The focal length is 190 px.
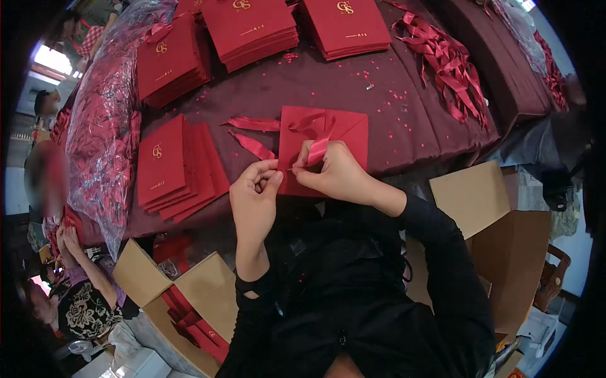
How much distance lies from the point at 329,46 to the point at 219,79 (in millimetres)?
215

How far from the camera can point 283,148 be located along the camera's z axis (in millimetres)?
277

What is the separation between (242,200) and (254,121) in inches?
5.58

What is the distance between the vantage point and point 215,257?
0.493 metres

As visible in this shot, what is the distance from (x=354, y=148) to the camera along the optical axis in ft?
0.945

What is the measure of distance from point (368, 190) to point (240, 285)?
26.5 cm

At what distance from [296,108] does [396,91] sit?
188 millimetres

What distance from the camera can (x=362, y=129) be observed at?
0.288m

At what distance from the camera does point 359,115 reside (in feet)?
0.934

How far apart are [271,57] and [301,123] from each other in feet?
0.530

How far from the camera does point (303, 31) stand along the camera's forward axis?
297 mm

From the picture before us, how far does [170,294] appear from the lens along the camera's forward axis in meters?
0.568

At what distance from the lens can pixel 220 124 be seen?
30.6 centimetres

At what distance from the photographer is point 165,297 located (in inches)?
22.01

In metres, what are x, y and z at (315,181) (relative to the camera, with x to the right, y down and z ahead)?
(0.017, -0.011, 0.246)

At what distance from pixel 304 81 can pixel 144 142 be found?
0.348m

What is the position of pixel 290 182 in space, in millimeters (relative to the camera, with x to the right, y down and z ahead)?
(-18, -10, 288)

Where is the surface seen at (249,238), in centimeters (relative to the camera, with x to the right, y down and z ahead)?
(-7.0, 6.4, 24.3)
